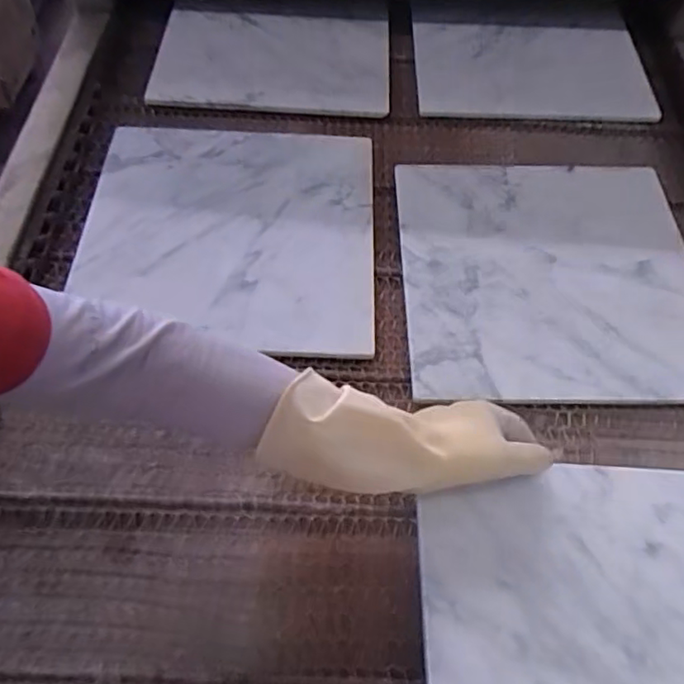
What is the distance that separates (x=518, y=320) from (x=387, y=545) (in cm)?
25.0

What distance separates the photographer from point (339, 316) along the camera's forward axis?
1.959 ft

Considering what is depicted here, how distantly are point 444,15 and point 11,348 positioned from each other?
756 millimetres

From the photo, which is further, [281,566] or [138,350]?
[281,566]

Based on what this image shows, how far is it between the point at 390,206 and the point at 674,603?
46.3cm

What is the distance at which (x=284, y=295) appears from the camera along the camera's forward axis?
0.605m

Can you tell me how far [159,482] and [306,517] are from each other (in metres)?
0.131

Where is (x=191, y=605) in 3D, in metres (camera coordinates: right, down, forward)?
(-0.117, 0.205, 0.475)

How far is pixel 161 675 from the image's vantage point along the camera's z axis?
0.441m

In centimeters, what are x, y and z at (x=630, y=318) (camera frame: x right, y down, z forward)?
(28.4, -2.3, 60.3)

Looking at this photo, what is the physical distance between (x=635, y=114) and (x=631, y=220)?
0.188 m

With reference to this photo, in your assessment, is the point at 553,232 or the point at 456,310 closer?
the point at 456,310

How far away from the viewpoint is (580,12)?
0.831 meters

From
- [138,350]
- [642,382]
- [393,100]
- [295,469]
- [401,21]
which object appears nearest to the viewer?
[138,350]

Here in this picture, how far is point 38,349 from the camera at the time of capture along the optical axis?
0.323 meters

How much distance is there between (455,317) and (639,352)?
0.175m

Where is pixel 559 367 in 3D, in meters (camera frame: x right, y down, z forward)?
(0.202, 0.023, 0.569)

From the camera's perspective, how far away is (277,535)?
0.502 m

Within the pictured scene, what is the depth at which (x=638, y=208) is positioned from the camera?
683mm

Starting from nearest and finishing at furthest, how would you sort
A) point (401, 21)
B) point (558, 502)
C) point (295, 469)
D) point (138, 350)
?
point (138, 350), point (295, 469), point (558, 502), point (401, 21)

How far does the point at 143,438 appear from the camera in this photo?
546mm

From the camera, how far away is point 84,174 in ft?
2.280
